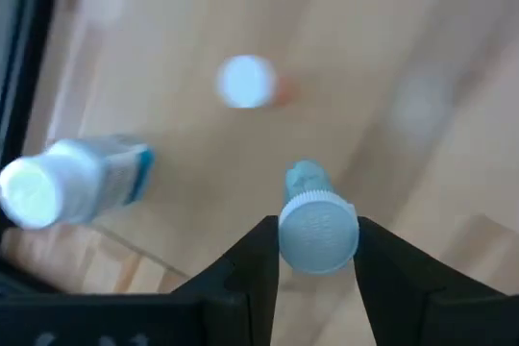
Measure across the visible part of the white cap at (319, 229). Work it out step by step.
Actual size: about 2.8 cm
Edges: (319, 190), (319, 273)
Size in pixels = 273 - 190 = 83 px
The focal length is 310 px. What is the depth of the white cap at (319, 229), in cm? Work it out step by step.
Depth = focal length * actual size / size in pixels = 310 * 2.8 / 83 = 10.5 cm
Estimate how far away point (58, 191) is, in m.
0.17
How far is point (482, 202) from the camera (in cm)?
25.8
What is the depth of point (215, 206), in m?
0.25
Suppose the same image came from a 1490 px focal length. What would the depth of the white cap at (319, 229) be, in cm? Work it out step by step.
Depth = focal length * actual size / size in pixels = 1490 * 2.8 / 83 = 50.3 cm
